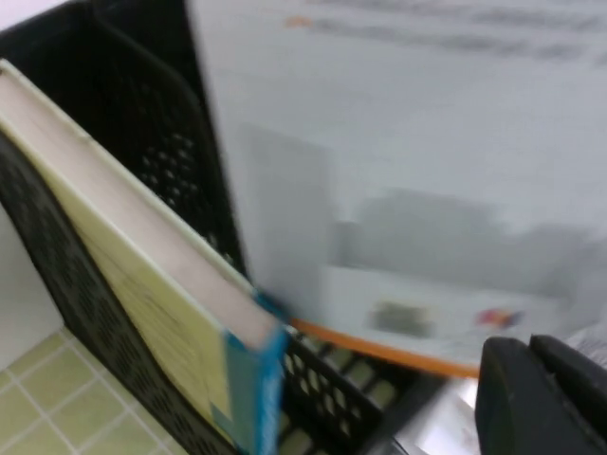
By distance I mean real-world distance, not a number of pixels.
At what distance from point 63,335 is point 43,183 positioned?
28.6cm

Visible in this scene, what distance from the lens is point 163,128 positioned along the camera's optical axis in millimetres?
346

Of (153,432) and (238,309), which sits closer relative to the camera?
(238,309)

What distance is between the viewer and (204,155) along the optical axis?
13.12 inches

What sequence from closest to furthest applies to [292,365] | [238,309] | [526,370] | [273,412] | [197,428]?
[526,370] < [238,309] < [273,412] < [197,428] < [292,365]

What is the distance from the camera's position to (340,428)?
0.438 m

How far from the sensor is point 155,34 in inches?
14.75

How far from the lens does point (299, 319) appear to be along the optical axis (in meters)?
0.222

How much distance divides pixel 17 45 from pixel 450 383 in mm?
323

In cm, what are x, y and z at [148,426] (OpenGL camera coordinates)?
(-12.7, -15.6, -46.9)

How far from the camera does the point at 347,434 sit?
431 millimetres

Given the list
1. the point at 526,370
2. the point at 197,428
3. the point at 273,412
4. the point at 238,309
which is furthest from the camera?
the point at 197,428

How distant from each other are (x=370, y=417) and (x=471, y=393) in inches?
2.72

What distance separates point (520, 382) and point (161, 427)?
0.426 metres

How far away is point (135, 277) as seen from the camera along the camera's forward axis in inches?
10.06

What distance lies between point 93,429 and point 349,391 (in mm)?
214

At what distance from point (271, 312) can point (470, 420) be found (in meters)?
0.218

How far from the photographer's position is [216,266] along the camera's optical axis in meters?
0.225

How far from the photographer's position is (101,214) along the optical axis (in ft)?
0.775

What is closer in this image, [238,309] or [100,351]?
[238,309]

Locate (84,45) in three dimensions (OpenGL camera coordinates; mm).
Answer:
(-130, 111, -342)

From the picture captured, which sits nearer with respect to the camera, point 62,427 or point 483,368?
point 483,368

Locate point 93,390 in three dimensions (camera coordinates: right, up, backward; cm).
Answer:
(-17.6, -13.0, -48.3)
